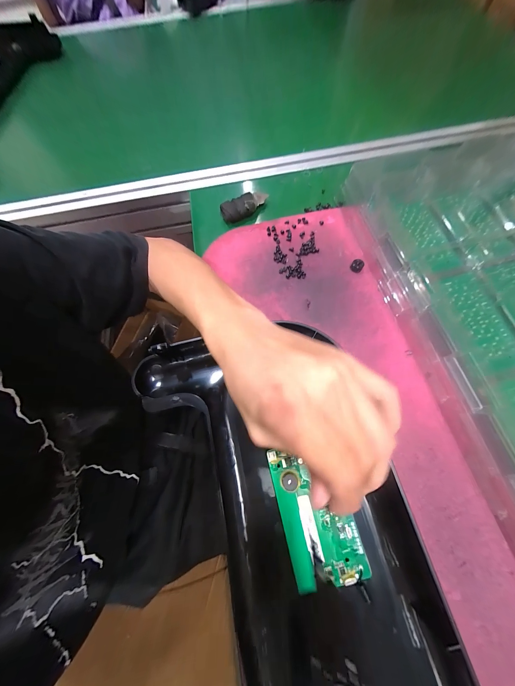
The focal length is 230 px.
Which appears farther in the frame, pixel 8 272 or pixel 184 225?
pixel 184 225

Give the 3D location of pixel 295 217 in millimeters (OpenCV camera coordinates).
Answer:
(54, -175, 317)

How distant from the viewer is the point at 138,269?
263mm

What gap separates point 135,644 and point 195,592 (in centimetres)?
11.7

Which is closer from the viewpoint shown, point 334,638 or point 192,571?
point 334,638

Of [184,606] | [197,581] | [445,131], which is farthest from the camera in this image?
[197,581]

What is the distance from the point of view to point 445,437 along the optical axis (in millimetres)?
219

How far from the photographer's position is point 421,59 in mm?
708

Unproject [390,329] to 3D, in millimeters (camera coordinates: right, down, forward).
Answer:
(151, -15, 256)

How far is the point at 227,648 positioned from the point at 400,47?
1.494 meters

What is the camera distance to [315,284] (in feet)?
0.925

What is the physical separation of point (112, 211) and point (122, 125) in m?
0.786

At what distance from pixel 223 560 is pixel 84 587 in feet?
1.377

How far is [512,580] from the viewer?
7.22 inches

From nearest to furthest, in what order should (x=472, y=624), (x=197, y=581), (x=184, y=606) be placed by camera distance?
1. (x=472, y=624)
2. (x=184, y=606)
3. (x=197, y=581)

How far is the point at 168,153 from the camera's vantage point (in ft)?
3.294

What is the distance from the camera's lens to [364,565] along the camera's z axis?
7.20 inches

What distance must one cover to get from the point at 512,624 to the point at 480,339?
0.228 m

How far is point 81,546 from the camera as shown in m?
0.256

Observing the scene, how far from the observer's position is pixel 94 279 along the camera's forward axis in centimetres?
23.3

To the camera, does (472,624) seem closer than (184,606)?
Yes

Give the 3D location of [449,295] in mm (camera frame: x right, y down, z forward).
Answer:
(205, -51, 243)

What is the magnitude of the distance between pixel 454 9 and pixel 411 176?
917 millimetres
